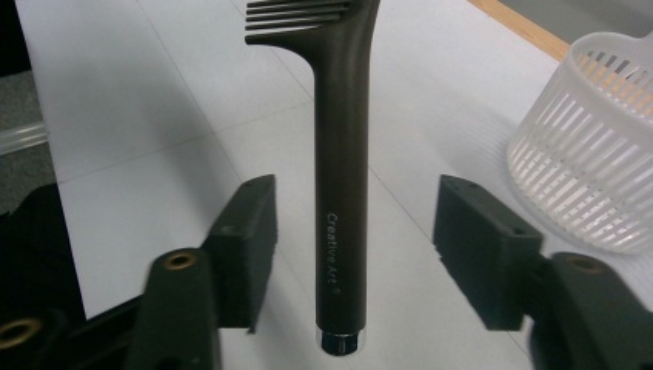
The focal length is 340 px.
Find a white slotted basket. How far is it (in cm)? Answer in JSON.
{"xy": [581, 142], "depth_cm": 20.5}
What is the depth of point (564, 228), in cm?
23.9
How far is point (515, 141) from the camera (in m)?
0.267
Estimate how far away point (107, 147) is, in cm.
24.4
